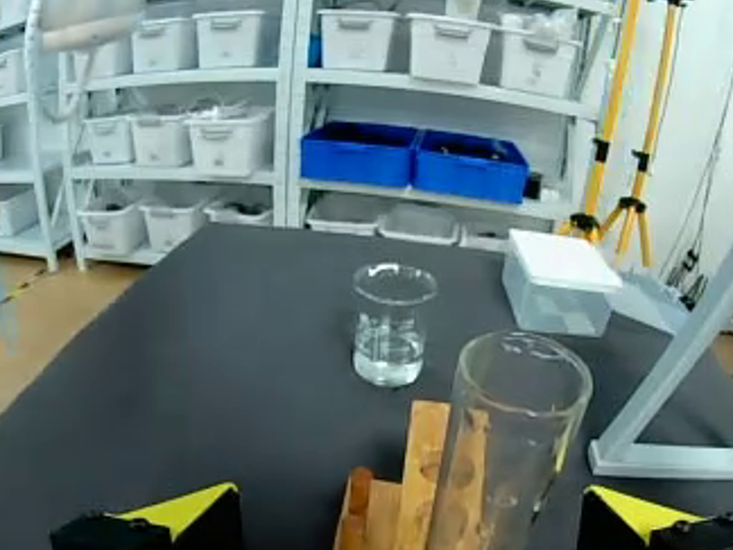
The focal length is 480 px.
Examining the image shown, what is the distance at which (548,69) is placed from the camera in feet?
4.954

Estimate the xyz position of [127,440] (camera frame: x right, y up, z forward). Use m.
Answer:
(-0.178, -0.115, 0.304)

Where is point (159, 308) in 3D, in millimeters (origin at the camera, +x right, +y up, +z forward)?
(-219, -31, 471)

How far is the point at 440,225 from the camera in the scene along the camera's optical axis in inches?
79.98

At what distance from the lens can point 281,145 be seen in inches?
71.21

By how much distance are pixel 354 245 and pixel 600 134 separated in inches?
51.11

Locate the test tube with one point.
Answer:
(494, 474)

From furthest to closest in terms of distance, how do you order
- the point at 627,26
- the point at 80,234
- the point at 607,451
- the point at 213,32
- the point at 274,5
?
the point at 80,234 → the point at 274,5 → the point at 213,32 → the point at 627,26 → the point at 607,451

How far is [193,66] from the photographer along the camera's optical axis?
1.864 metres

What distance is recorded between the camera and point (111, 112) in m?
2.305

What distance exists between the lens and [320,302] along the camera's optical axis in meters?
0.504

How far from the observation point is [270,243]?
2.102ft

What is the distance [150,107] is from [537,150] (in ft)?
6.513

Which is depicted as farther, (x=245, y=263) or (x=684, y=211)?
(x=684, y=211)

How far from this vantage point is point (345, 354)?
0.421m

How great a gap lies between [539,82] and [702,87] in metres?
1.087

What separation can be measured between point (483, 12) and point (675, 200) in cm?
134.5

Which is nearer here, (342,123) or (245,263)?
(245,263)
